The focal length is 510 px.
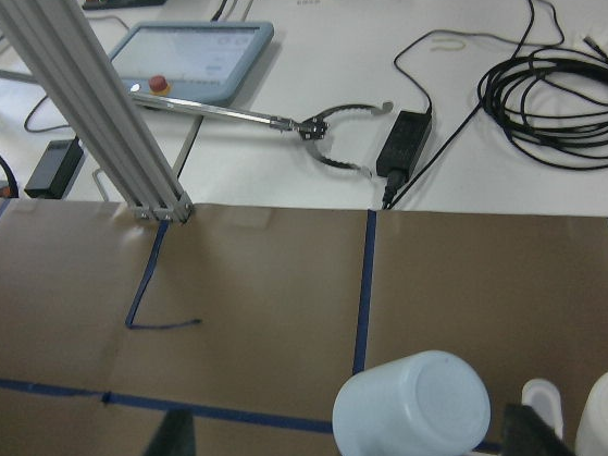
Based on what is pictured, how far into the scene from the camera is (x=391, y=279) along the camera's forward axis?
498mm

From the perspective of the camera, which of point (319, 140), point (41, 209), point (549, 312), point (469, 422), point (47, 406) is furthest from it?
point (319, 140)

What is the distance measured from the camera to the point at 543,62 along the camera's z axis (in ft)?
2.421

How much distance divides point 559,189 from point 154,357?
50.3cm

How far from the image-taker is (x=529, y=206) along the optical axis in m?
0.608

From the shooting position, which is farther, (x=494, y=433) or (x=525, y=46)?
(x=525, y=46)

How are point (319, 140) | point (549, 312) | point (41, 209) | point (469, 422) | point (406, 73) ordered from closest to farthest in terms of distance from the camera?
1. point (469, 422)
2. point (549, 312)
3. point (41, 209)
4. point (319, 140)
5. point (406, 73)

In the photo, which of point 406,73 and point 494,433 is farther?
point 406,73

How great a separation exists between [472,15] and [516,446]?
33.75 inches

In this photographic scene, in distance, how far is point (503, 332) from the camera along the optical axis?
0.448 meters

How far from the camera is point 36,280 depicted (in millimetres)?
578

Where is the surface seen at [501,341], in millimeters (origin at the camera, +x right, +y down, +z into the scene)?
(175, 100, 443)

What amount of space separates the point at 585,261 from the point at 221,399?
1.188 ft

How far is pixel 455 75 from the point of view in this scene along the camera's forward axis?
0.768m

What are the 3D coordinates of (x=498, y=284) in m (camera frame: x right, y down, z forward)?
(0.184, 0.053, 0.475)

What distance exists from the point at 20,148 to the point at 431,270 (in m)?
0.710

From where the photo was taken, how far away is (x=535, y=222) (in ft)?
1.662

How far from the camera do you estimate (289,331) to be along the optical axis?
1.592 ft

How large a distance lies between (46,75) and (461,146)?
0.499 meters

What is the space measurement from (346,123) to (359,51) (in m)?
0.172

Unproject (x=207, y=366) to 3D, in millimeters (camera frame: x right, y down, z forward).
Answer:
(-92, 131, 479)

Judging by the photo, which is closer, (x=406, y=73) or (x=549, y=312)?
(x=549, y=312)

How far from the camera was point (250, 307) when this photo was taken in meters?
0.508
